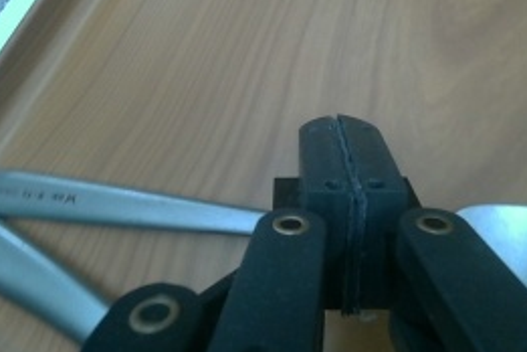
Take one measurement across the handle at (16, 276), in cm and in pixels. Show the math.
True size ≈ 1.3 cm
Edges: (6, 296), (31, 248)
Size in the image = √((31 − 6)² + (296 − 248)²) = 54 px
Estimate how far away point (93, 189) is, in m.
0.123
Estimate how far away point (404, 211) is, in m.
0.075
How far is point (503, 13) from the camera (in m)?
0.119
